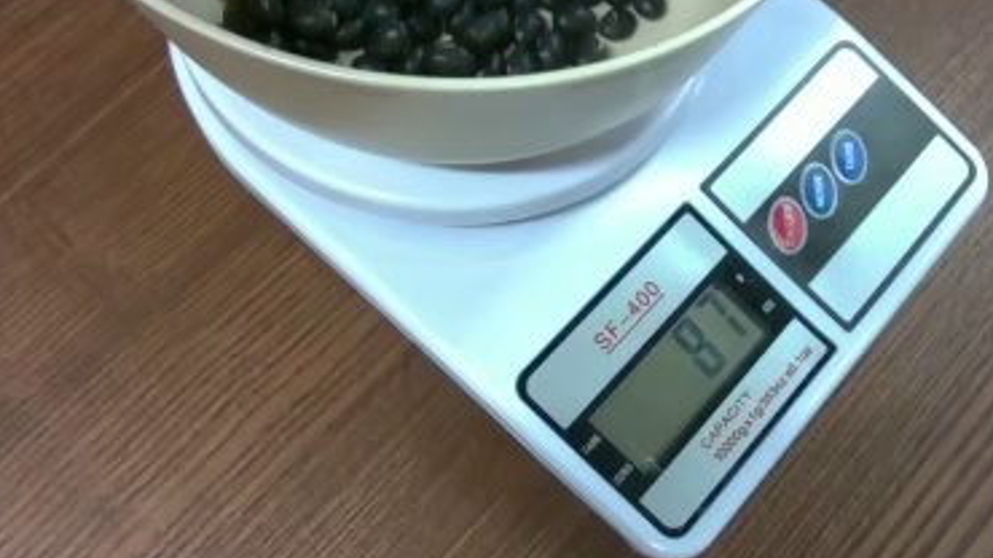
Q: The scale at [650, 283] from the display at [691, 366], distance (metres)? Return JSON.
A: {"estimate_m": 0.023}
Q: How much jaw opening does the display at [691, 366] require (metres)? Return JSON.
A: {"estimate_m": 0.019}
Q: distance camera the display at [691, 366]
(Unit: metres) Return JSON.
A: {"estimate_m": 0.221}
